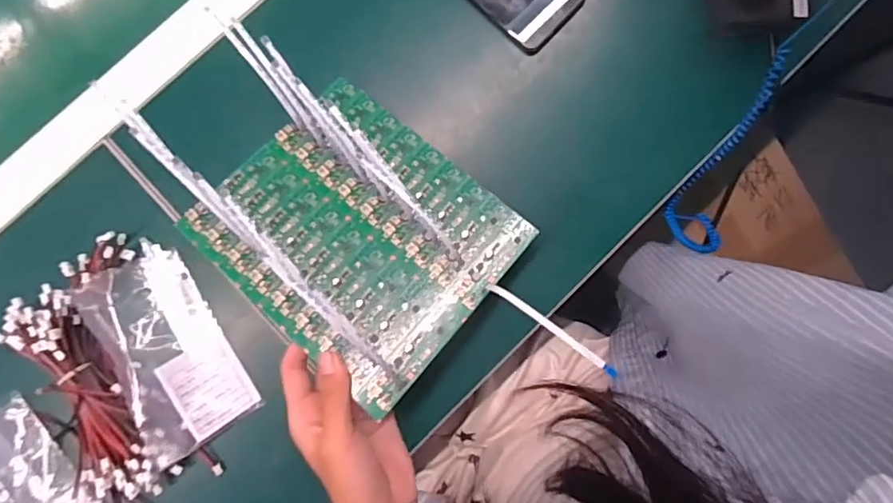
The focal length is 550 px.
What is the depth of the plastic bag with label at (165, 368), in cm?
42.1
